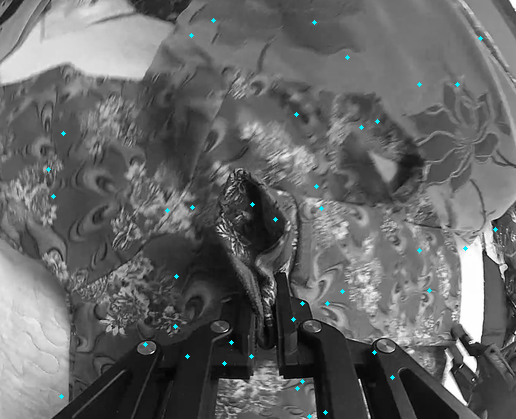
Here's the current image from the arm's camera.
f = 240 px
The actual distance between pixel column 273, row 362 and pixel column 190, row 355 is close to 10.6 centimeters.
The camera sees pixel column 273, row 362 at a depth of 14.2 centimeters.
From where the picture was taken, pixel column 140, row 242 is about 14.1 centimeters away.
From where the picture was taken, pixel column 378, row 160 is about 21.4 centimeters away.
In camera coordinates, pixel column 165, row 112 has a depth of 17.1 centimeters.
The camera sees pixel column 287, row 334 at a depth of 7.5 centimeters.
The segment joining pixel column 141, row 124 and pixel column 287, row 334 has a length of 17.9 centimeters.
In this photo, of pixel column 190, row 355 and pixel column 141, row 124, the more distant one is pixel column 141, row 124.
